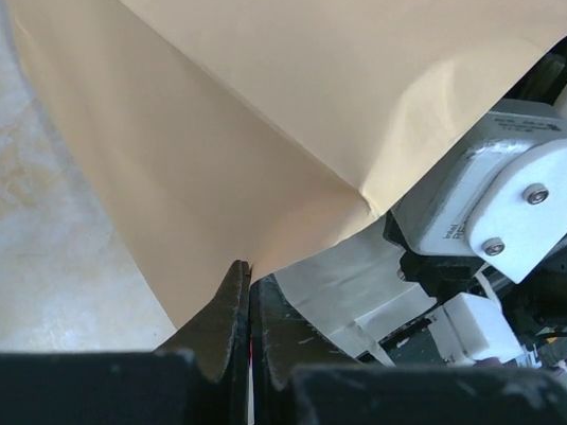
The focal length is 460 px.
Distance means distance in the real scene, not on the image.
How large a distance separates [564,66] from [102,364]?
0.561 feet

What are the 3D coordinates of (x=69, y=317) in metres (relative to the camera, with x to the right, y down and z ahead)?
(-0.147, 0.072, 0.303)

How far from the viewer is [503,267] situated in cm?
14.2

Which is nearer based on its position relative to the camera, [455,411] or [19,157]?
[455,411]

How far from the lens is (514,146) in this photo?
116mm

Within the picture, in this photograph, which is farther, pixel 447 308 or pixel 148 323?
pixel 148 323

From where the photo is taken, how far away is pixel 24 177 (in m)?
0.291

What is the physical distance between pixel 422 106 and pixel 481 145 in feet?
0.071

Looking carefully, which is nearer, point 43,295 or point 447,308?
point 447,308

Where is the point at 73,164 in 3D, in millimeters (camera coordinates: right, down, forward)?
(-146, -33, 308)

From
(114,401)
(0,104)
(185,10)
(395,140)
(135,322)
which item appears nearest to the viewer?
(114,401)

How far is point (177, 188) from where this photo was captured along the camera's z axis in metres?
0.168

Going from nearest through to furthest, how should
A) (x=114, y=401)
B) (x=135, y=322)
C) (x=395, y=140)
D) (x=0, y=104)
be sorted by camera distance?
(x=114, y=401) < (x=395, y=140) < (x=0, y=104) < (x=135, y=322)

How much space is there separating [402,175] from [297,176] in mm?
27

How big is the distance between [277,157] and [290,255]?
26mm

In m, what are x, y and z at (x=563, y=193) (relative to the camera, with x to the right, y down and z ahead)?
(0.072, -0.005, 0.123)

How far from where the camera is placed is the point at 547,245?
13.7 centimetres

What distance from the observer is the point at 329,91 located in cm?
11.4

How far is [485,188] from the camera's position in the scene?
124 mm

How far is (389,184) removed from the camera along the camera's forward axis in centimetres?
10.3

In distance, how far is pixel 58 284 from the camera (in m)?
0.300

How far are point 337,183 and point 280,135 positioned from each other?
0.83 inches

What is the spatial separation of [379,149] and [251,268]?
0.053 m
